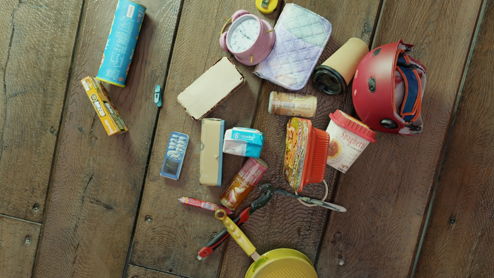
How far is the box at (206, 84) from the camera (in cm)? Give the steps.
Opposite edges: (185, 111), (236, 67)
Physical span: about 17.0 cm
Span in the image = sqrt((236 - 185)^2 + (111 - 67)^2) = 67 px
Focal length: about 350 px
Depth = focal length * physical span / span in the image = 350 * 17.0 / 67 = 88.8 cm
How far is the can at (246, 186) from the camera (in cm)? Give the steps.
Opposite edges: (261, 159), (226, 207)
Physical span: about 15.3 cm
Span in the image = sqrt((261 - 226)^2 + (207 - 159)^2) = 59 px
Depth = focal length * physical span / span in the image = 350 * 15.3 / 59 = 90.8 cm
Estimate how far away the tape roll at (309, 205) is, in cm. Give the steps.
Opposite edges: (297, 200), (328, 188)
Physical span: about 8.5 cm
Span in the image = sqrt((328 - 297)^2 + (200 - 188)^2) = 33 px
Depth = focal length * physical span / span in the image = 350 * 8.5 / 33 = 90.2 cm
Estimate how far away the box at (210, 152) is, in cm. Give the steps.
Opposite edges: (213, 118), (210, 185)
Physical span: about 17.1 cm
Span in the image = sqrt((213 - 210)^2 + (185 - 118)^2) = 67 px
Depth = focal length * physical span / span in the image = 350 * 17.1 / 67 = 89.3 cm
